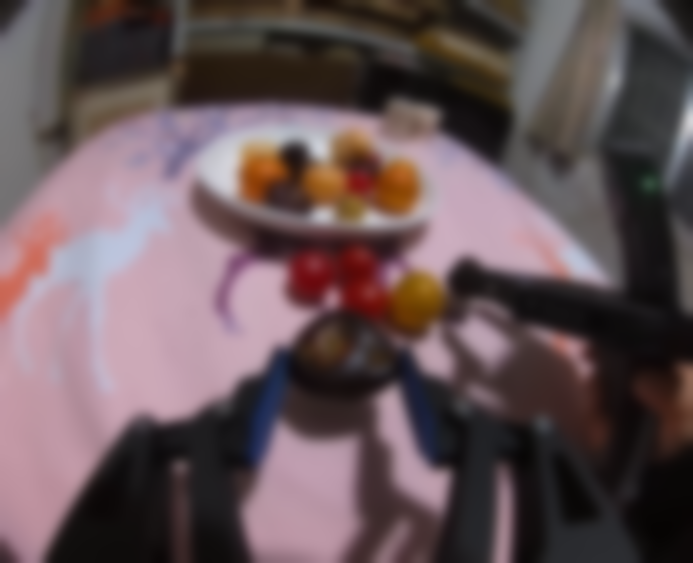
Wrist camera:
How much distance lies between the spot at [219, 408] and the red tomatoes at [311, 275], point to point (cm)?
It comes to 11.1 cm.
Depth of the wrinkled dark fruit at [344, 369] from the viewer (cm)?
Looks like 10.6 cm.
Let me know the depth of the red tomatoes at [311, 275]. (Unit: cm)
Close to 17.4 cm.
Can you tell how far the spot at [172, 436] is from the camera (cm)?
The camera is 6.2 cm from the spot at [172, 436].
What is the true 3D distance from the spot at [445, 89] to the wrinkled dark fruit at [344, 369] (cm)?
My estimate is 156.4 cm.
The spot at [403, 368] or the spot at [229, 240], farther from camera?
The spot at [229, 240] lies farther out.
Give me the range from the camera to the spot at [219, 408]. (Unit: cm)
Maybe 7.2 cm.
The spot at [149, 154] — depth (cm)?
Close to 29.7 cm.
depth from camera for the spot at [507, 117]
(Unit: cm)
Close to 131.1 cm.
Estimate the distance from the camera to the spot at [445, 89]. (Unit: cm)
115.5 cm from the camera.
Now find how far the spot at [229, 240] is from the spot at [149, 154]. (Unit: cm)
Roughly 25.3 cm.
